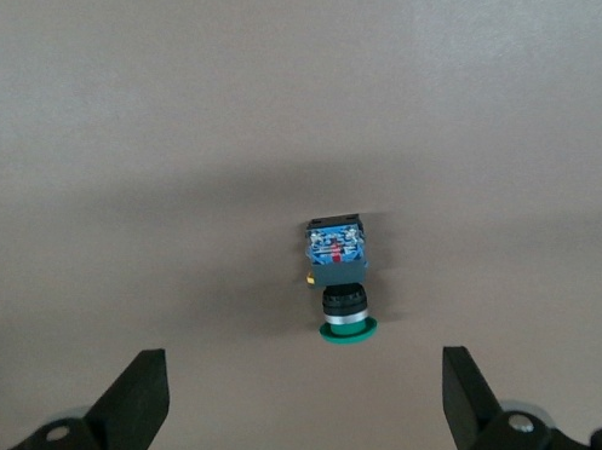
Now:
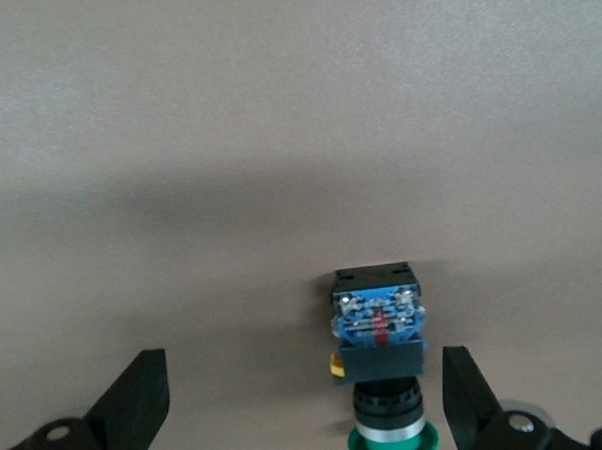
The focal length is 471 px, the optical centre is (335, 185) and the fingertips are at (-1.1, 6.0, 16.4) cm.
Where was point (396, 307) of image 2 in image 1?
[345, 239]
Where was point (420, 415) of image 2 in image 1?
[365, 308]
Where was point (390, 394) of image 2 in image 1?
[343, 294]
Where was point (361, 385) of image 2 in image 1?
[326, 290]
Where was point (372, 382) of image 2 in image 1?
[331, 287]
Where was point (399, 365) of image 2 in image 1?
[348, 276]
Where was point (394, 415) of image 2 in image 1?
[346, 306]
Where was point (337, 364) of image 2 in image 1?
[310, 276]
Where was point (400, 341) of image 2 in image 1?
[348, 260]
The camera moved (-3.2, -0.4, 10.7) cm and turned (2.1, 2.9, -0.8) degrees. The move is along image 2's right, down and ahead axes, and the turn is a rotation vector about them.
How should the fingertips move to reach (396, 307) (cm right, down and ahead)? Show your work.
In image 1: (345, 239)
Lens distortion: small
Without the rotation = (345, 239) rotated by (-2.1, -2.9, 0.8) degrees = (320, 257)
Shift in x = 320 − 396 = -76 px
Pixels from centre = 320 − 335 = -15 px
Depth = (focal length × move right − pixels from centre × move ahead) ÷ shift = (471 × (-3.2) − (-15) × 10.7) ÷ (-76) = (-1507.2 − (-160.5)) ÷ (-76) = -1346.7 ÷ (-76) = 17.7 cm
Right of the camera = (x − centre x) × depth ÷ focal length = (396 − 335) × 17.7 ÷ 471 = 2.3 cm
Down from the camera = (y − centre y) × depth ÷ focal length = (307 − 185) × 17.7 ÷ 471 = 4.6 cm
Offset = (right, down, depth) − fingertips = (2.3, 4.6, 17.7) − (-1.1, 6.0, 16.4) = (3.4, -1.4, 1.3) cm
If I closed now, would that point be between the fingertips? no
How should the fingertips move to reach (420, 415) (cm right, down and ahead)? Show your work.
In image 1: (365, 308)
Lens distortion: small
Without the rotation = (365, 308) rotated by (-2.1, -2.9, 0.8) degrees = (339, 327)
Shift in y = 327 − 415 = -88 px
Pixels from centre = 327 − 185 = 142 px
Depth = (focal length × move down − pixels from centre × move ahead) ÷ shift = (471 × (-0.4) − 142 × 10.7) ÷ (-88) = (-188.4 − 1519.4) ÷ (-88) = -1707.8 ÷ (-88) = 19.4 cm
Right of the camera = (x − centre x) × depth ÷ focal length = (420 − 335) × 19.4 ÷ 471 = 3.5 cm
Down from the camera = (y − centre y) × depth ÷ focal length = (415 − 185) × 19.4 ÷ 471 = 9.5 cm
Offset = (right, down, depth) − fingertips = (3.5, 9.5, 19.4) − (-1.1, 6.0, 16.4) = (4.6, 3.5, 3.0) cm
If I closed now, would that point be between the fingertips? no
